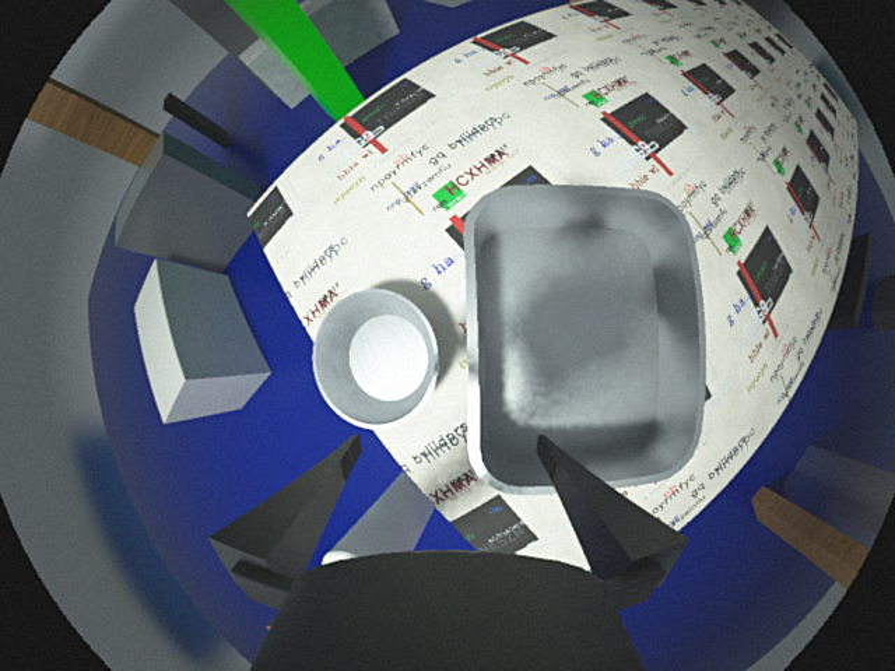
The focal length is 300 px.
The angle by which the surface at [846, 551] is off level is 90°.
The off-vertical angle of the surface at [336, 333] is 25°.
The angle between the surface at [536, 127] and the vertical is 90°.
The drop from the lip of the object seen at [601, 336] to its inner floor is 6.4 cm.
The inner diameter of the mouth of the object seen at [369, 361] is 11.0 cm.
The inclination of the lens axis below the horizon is 79°.
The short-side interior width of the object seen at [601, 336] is 16.0 cm.
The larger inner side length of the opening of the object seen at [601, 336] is 19.8 cm.
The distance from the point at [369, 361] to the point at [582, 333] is 19.2 cm.
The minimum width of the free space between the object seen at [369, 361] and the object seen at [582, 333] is 2.6 cm.
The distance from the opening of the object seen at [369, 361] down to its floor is 3.6 cm.
